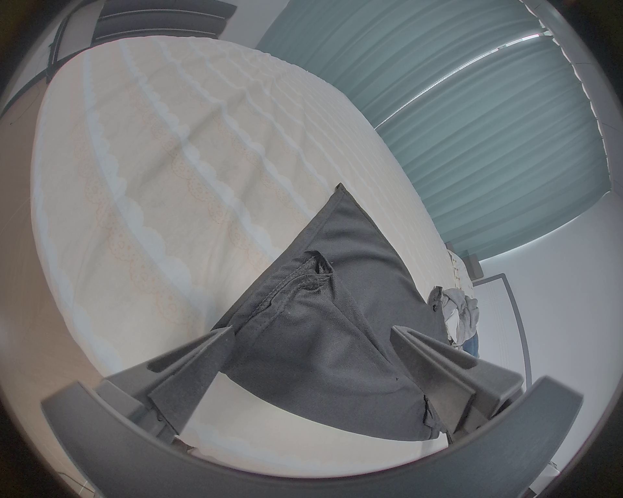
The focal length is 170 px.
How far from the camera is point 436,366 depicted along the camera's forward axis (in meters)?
0.049

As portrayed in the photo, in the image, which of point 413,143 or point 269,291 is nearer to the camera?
point 269,291

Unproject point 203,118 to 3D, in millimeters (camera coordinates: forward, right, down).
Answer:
(142, -124, -150)

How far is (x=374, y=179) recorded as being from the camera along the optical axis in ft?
1.416

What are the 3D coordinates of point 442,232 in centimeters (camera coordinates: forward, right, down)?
(139.8, 129.8, -16.9)

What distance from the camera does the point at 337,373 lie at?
0.141m

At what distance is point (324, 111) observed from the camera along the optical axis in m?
0.413

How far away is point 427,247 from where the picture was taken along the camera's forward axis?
0.604 metres

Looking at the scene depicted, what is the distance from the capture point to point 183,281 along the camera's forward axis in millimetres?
99

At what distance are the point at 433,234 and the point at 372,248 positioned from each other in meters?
0.892

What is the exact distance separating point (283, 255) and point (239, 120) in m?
0.195

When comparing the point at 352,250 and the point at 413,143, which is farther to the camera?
the point at 413,143

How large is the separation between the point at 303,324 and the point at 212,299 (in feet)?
0.261

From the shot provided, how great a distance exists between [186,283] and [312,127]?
1.200 feet

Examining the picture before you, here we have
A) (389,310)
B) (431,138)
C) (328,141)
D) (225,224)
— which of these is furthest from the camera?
(431,138)

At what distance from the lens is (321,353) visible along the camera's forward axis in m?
0.142

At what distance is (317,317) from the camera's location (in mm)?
155

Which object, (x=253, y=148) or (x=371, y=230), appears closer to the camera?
(x=253, y=148)

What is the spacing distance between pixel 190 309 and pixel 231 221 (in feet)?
0.255

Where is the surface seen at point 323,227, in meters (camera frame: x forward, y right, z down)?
(0.211, 0.016, -0.027)

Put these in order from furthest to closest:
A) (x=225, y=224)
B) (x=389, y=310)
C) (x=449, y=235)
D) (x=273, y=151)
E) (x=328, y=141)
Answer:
(x=449, y=235)
(x=328, y=141)
(x=389, y=310)
(x=273, y=151)
(x=225, y=224)

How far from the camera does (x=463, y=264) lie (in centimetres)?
110.0

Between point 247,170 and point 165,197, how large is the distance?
90 mm
